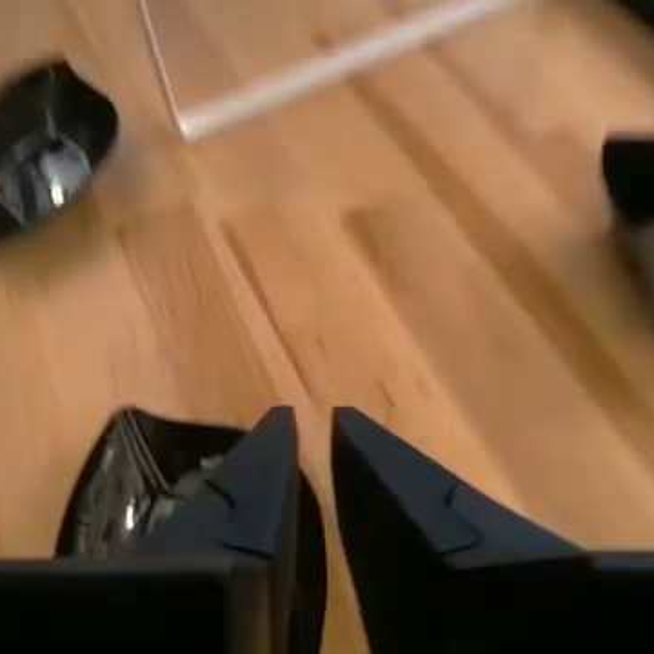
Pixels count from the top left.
**Question:** Say whether the arm needs to shift left or right to align with the glossy black squarish plate at [24, 146].
**Answer:** left

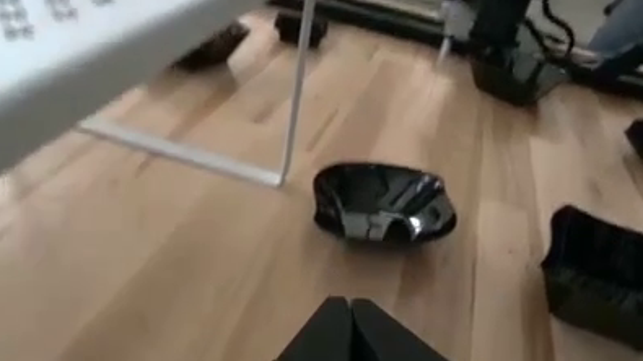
**Question:** Say whether the arm needs to shift left or right to align with the glossy black squarish plate at [621, 278].
**Answer:** right

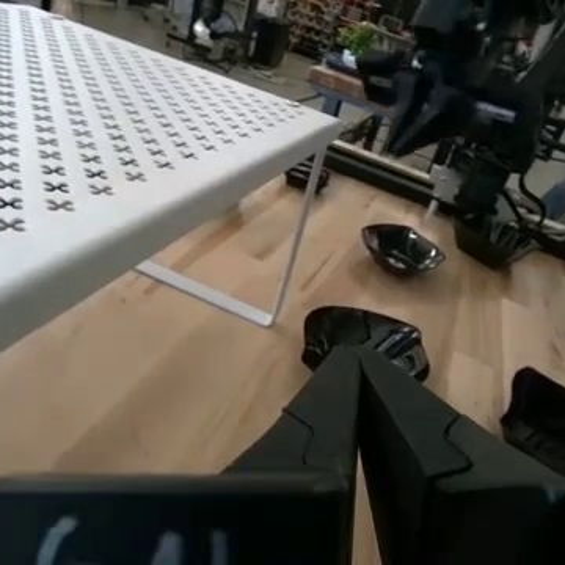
**Question:** Say whether the arm needs to shift left or right to align with the white perforated platform at [29, 148].
**Answer:** left

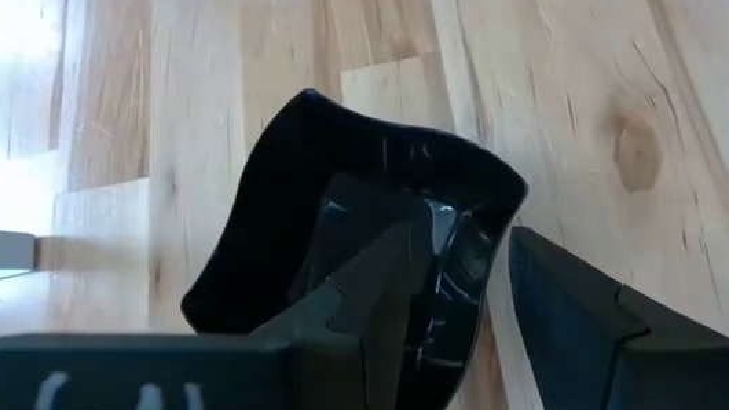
**Question:** Say whether the arm needs to shift left or right to align with the glossy black squarish plate at [343, 189].
**Answer:** left

